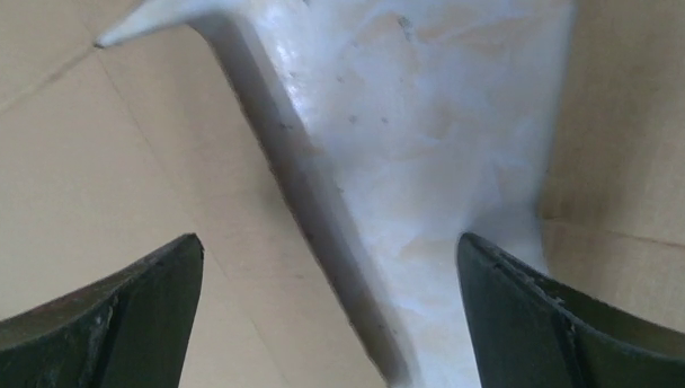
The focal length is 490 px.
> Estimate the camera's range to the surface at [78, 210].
approx. 224 mm
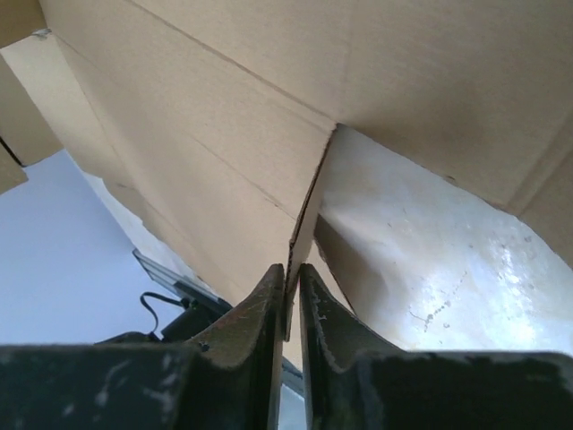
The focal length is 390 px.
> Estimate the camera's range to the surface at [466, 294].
approx. 145 mm
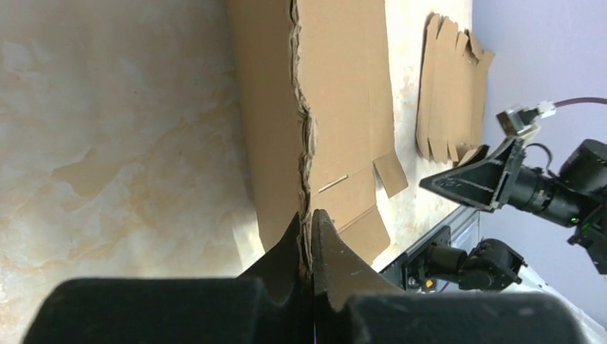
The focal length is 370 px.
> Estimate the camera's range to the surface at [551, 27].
approx. 735 mm
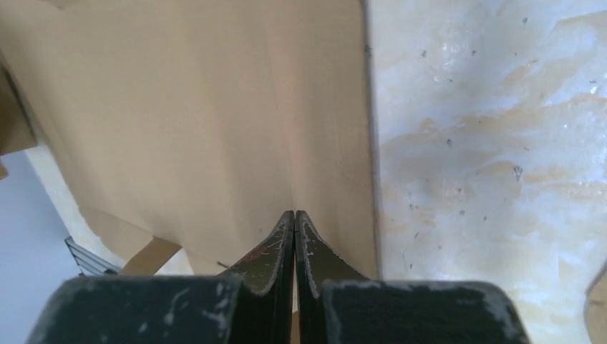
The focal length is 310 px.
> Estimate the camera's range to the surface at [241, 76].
approx. 196 mm
